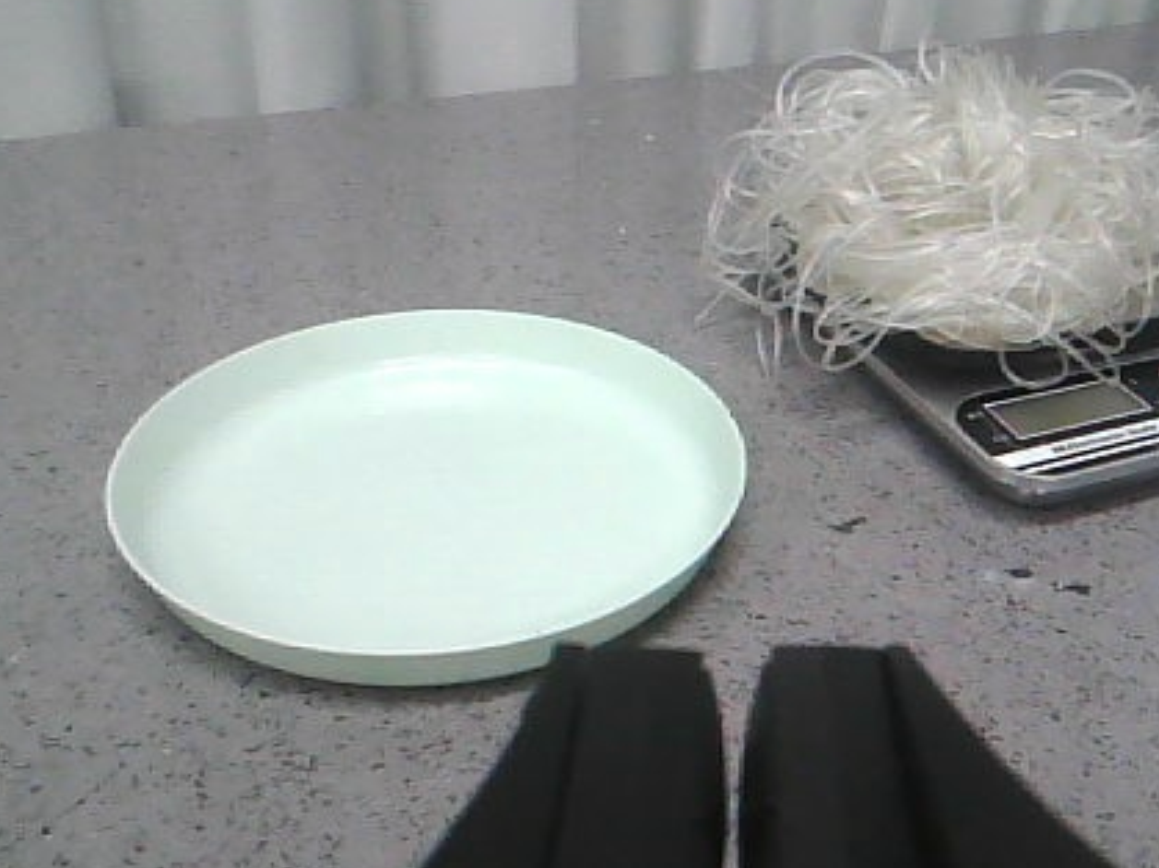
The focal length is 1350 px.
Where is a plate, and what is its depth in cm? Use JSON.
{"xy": [421, 487], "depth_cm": 42.1}
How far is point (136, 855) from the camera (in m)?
0.30
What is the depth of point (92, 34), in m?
0.67
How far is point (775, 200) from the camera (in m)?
0.50
